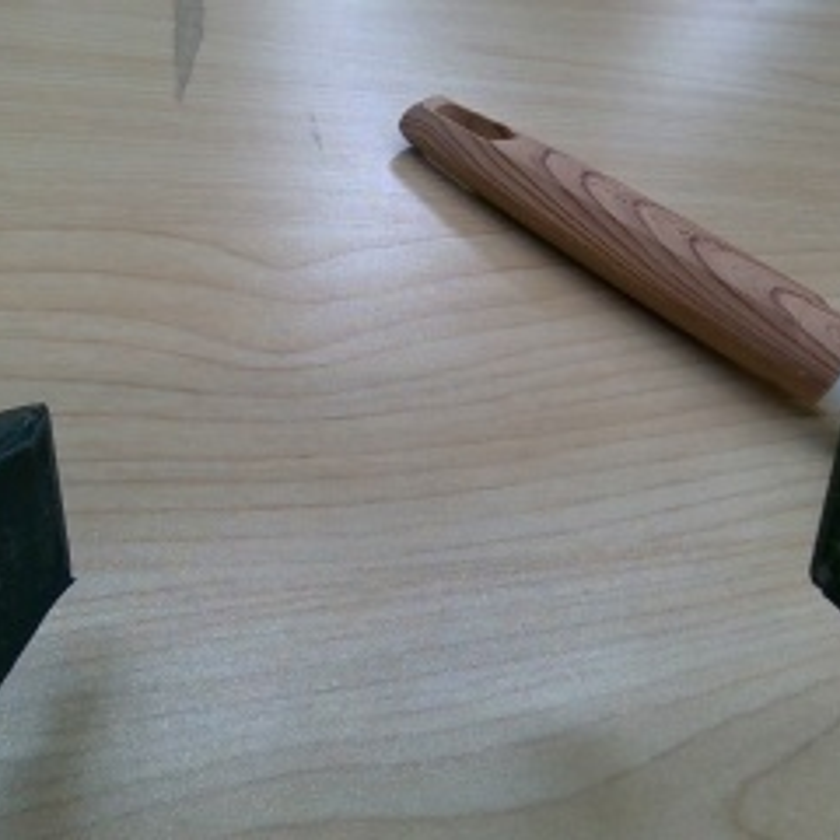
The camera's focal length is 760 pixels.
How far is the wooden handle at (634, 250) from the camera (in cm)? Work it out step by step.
Actual span: about 1.9 cm
Edge pixels: (614, 284), (662, 207)
Span in pixels = sqrt((662 - 614)^2 + (284 - 207)^2) = 91 px
Depth = focal length * actual span / span in pixels = 760 * 1.9 / 91 = 15.9 cm
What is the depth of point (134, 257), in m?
0.16
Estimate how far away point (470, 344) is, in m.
0.16
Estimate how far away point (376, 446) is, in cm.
14.1
